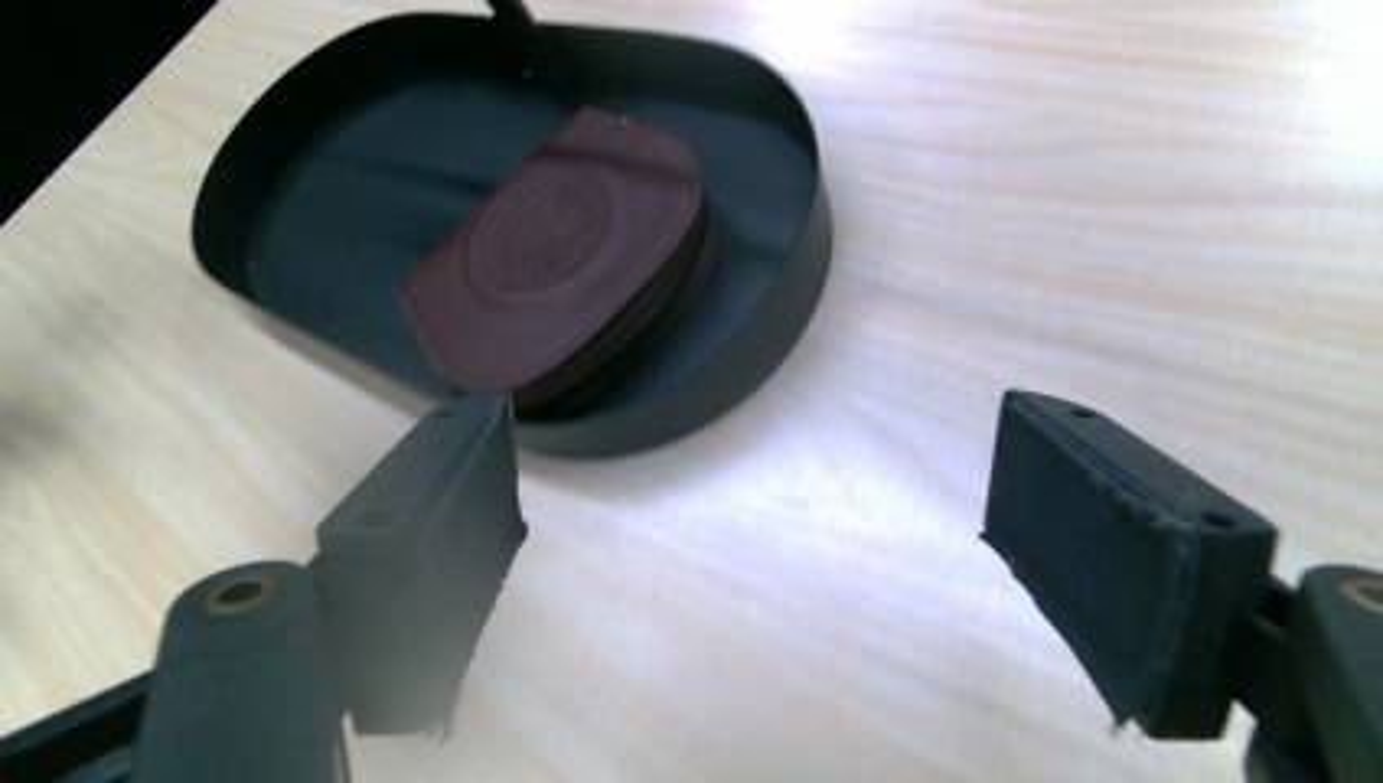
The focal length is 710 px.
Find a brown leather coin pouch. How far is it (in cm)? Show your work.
Location: (562, 278)
Edges: (455, 383), (692, 153)
Apparent size = sqrt((692 - 455)^2 + (383 - 153)^2) = 330 px
Real size: about 10.3 cm
Depth = focal length * real size / apparent size = 710 * 10.3 / 330 = 22.2 cm
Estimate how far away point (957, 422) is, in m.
0.191
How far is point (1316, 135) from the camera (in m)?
0.192
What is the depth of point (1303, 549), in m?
0.154
